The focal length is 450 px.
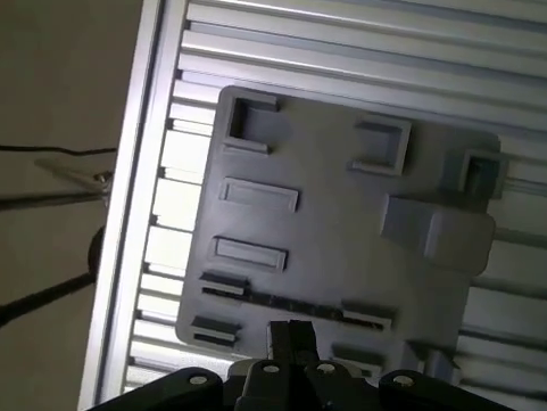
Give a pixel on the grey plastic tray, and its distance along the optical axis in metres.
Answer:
(344, 219), 0.348 metres

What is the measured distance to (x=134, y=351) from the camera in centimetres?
36.8

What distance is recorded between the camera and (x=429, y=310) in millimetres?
353

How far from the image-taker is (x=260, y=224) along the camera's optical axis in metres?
0.350

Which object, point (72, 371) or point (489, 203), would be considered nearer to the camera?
point (489, 203)

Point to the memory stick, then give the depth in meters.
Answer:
[253,296], 0.348 meters

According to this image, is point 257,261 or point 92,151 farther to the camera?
point 92,151

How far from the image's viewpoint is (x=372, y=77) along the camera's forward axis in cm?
35.0

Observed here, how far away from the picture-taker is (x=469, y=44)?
34.6cm

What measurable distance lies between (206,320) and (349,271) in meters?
0.118

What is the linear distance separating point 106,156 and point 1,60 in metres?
0.385

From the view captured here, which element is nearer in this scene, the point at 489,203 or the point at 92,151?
the point at 489,203

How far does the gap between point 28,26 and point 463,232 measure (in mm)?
1276

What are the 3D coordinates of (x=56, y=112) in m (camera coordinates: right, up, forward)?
(-0.571, 0.245, 1.148)

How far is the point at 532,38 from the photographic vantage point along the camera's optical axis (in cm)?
34.3

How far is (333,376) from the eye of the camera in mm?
114

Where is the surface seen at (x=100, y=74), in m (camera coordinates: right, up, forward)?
(-0.448, 0.338, 1.135)

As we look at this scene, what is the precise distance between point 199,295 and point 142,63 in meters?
0.190

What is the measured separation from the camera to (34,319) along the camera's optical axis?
46.01 inches
